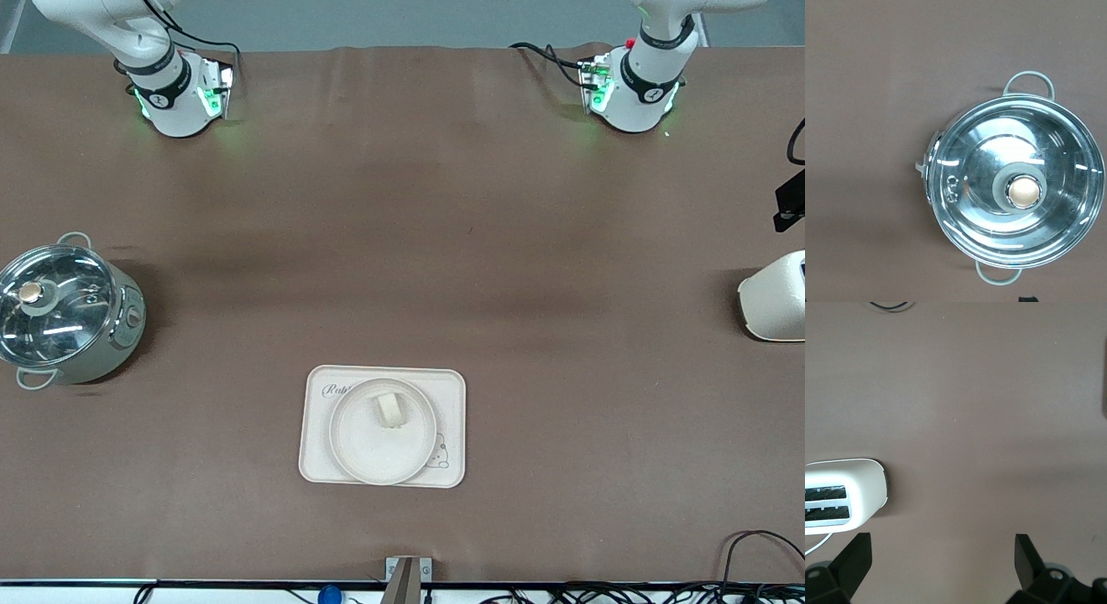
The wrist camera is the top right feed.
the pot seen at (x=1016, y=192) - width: 10 in.
